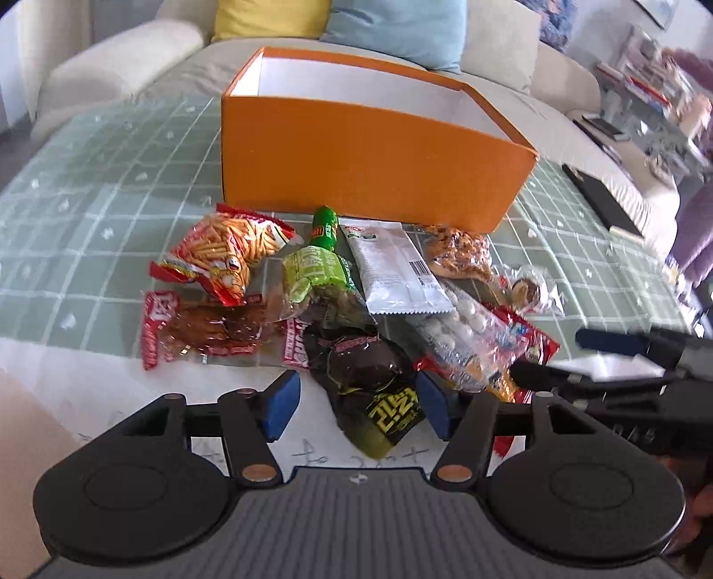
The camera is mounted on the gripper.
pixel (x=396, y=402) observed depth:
19 centimeters
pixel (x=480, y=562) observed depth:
4 centimeters
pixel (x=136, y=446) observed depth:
6 centimeters
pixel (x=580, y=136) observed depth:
82 centimeters
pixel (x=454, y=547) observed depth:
4 centimeters
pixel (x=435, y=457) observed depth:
20 centimeters
